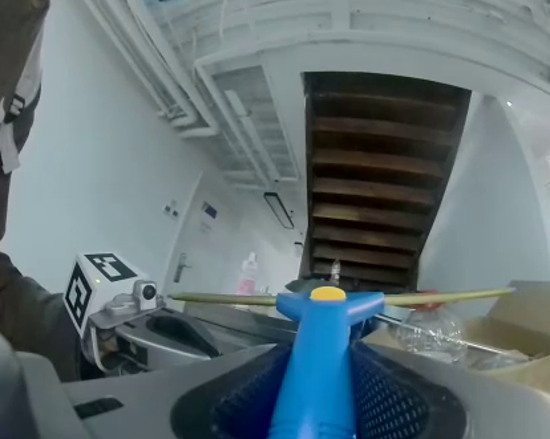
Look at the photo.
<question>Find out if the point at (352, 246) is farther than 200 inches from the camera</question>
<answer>no</answer>
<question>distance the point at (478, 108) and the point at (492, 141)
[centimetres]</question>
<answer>37.2</answer>
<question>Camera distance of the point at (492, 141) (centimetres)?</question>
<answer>83.7</answer>
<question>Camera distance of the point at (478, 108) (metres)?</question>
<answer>0.962</answer>
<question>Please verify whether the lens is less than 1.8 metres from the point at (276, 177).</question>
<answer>no</answer>
